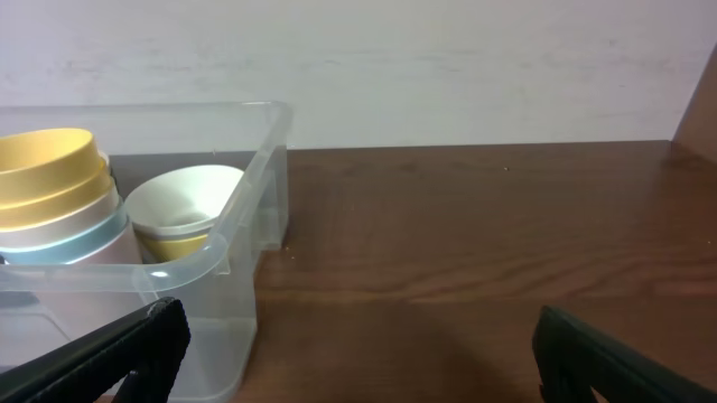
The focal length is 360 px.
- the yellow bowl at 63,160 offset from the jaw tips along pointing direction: 5.1 inches
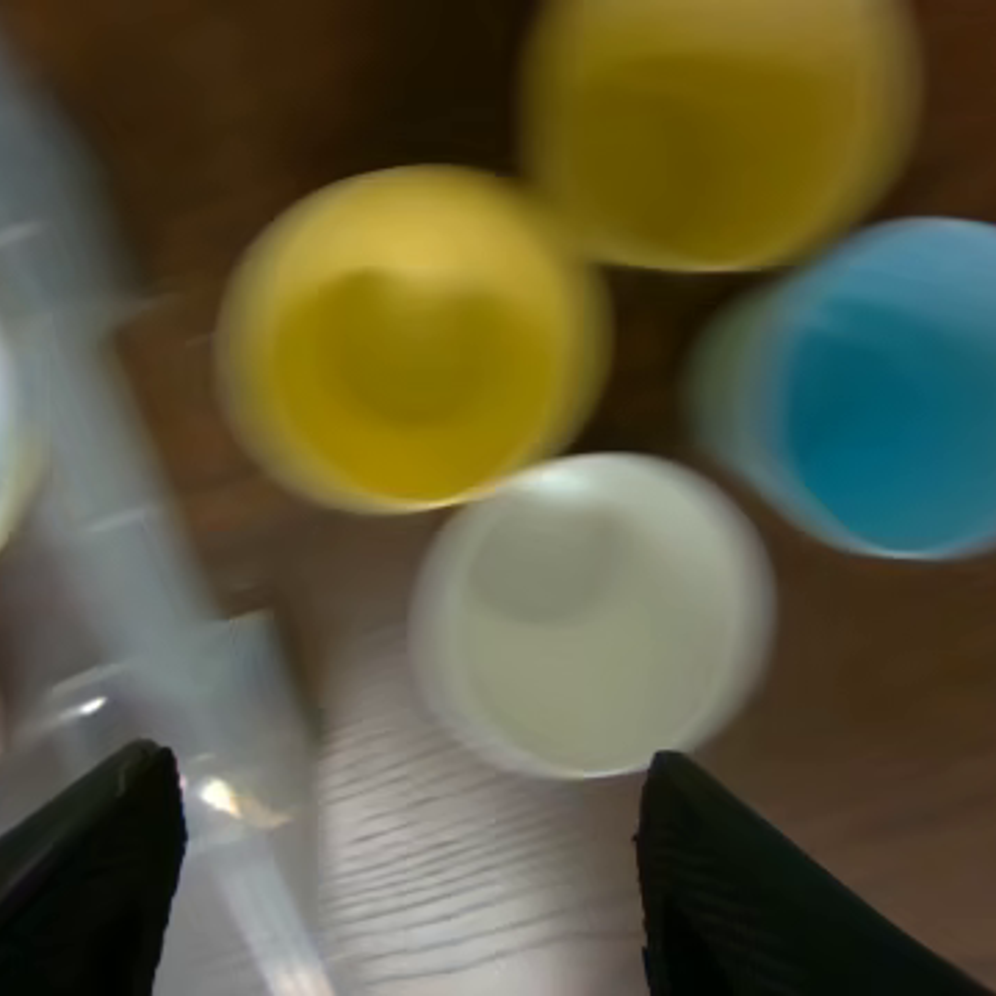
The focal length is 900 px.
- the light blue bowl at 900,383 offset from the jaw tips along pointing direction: 6.0 inches
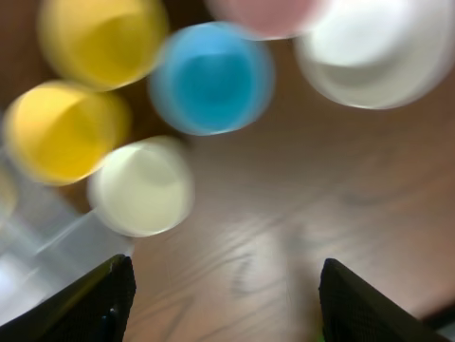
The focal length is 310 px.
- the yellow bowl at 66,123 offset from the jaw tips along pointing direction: 6.7 inches
